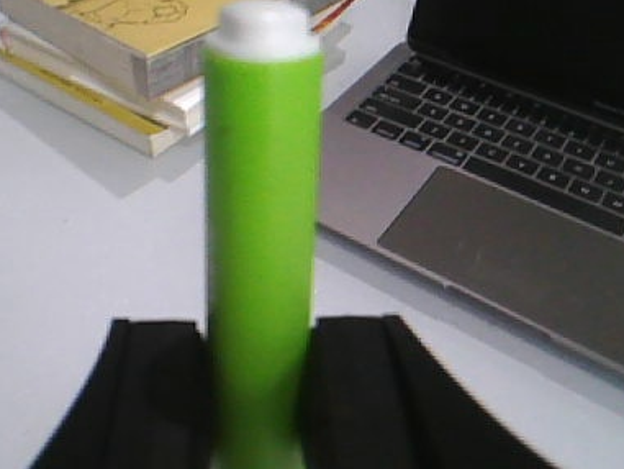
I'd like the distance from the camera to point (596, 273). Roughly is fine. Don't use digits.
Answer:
Forty-four centimetres
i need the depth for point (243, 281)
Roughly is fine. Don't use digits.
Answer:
Ten centimetres
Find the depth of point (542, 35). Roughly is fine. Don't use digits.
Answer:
Fifty-five centimetres
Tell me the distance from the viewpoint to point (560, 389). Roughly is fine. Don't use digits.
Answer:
Thirty-nine centimetres
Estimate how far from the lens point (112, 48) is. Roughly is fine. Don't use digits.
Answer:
Forty-five centimetres
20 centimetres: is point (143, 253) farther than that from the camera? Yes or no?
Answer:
Yes
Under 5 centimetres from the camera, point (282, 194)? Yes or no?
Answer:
No
